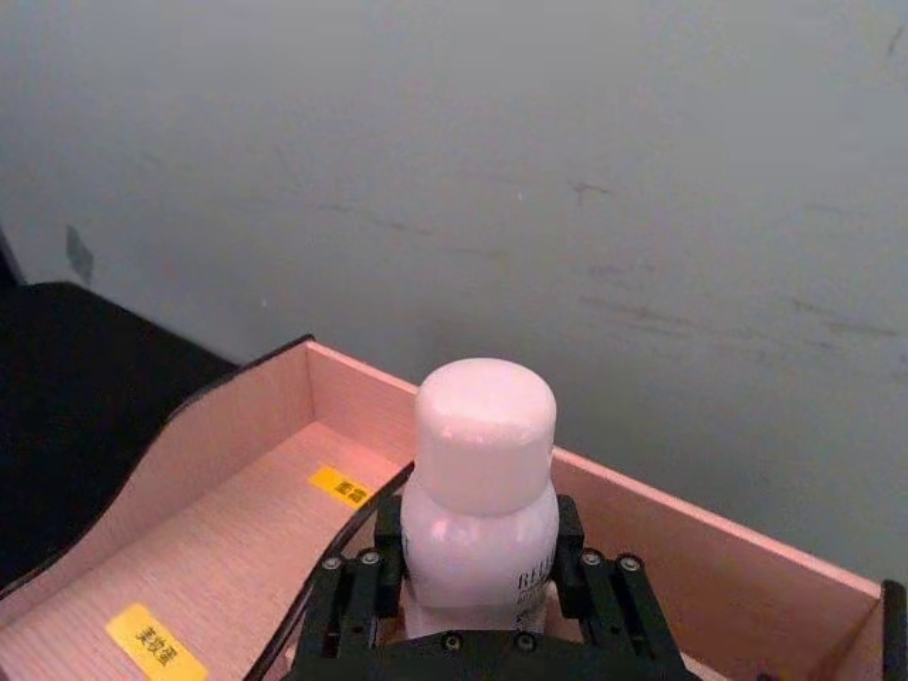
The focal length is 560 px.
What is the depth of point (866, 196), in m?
0.22
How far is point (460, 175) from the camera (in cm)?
31.7
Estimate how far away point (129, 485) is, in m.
0.25
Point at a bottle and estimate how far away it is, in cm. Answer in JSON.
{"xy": [477, 504], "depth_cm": 12.8}
